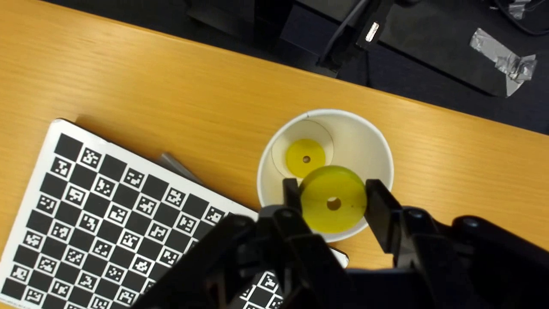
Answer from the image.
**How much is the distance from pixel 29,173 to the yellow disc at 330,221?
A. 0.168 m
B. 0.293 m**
B

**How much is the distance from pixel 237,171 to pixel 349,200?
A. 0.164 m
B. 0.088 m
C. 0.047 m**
A

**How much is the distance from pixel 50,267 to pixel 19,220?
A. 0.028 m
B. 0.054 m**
B

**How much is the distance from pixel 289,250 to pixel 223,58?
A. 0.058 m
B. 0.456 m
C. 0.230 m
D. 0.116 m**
C

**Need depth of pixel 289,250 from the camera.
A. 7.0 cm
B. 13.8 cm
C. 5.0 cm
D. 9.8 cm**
D

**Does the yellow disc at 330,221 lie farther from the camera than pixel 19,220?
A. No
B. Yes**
A

